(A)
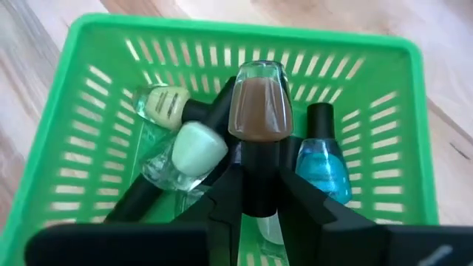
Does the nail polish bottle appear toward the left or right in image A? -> right
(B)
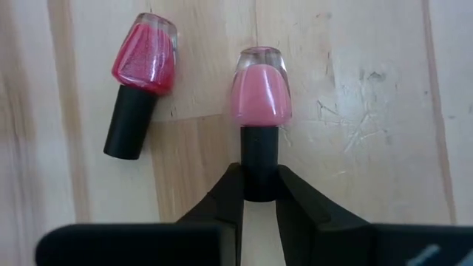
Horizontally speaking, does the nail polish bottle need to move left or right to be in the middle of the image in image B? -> right
